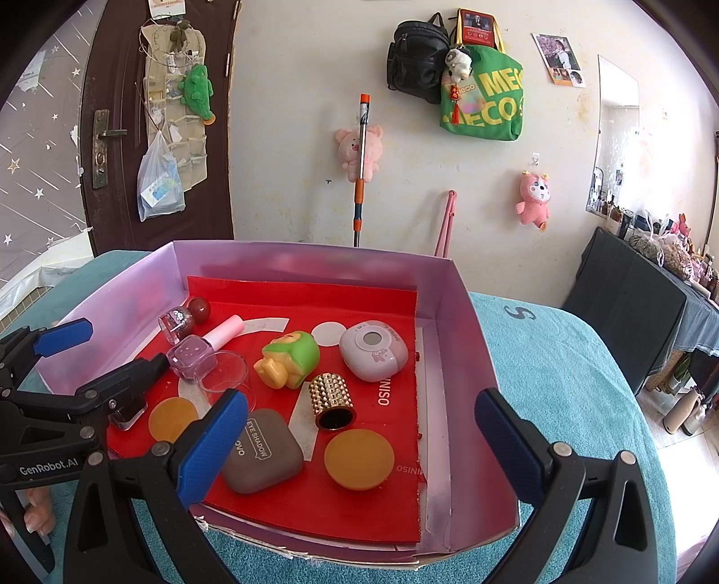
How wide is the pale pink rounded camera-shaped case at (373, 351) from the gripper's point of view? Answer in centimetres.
~4.5 centimetres

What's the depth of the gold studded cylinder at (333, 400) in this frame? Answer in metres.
~0.155 metres

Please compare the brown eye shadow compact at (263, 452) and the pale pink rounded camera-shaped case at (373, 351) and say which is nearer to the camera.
the brown eye shadow compact

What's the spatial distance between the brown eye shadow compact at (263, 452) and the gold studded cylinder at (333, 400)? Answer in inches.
~2.0 inches

